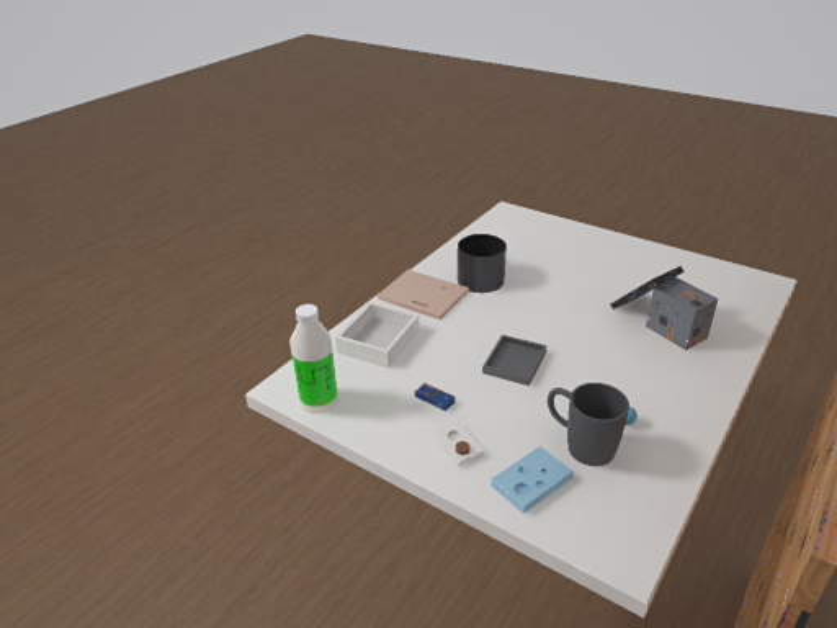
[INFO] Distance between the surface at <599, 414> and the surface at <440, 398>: 0.235 m
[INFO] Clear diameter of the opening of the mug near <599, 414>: 0.071 m
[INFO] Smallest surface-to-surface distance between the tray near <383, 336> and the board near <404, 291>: 0.044 m
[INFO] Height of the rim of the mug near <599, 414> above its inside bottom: 0.087 m
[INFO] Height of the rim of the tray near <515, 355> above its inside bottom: 0.010 m
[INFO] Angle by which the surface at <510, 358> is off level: 0 degrees
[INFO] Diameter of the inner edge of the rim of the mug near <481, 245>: 0.089 m
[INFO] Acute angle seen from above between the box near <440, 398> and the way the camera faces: 52 degrees
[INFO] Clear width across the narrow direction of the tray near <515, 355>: 0.069 m
